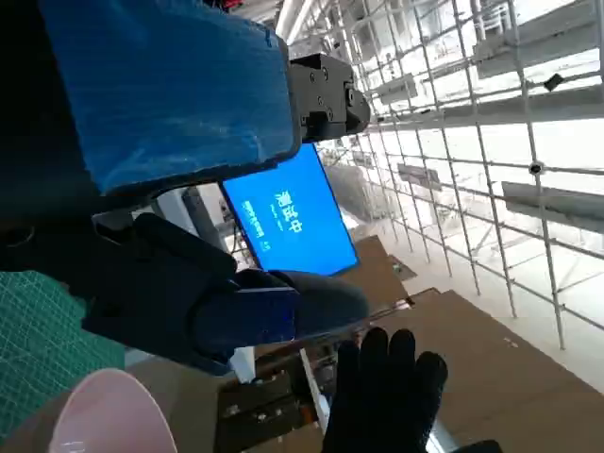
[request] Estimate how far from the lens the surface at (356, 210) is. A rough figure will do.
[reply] Its depth is about 225 inches.
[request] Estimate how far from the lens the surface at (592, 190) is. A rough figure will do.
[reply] Its depth is about 99 inches.
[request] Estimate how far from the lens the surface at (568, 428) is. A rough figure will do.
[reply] Its depth is about 80 inches.
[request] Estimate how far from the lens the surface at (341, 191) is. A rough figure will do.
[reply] Its depth is about 221 inches.
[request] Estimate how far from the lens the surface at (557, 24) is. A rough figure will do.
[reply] Its depth is about 88 inches.
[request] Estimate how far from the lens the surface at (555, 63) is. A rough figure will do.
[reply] Its depth is about 94 inches.
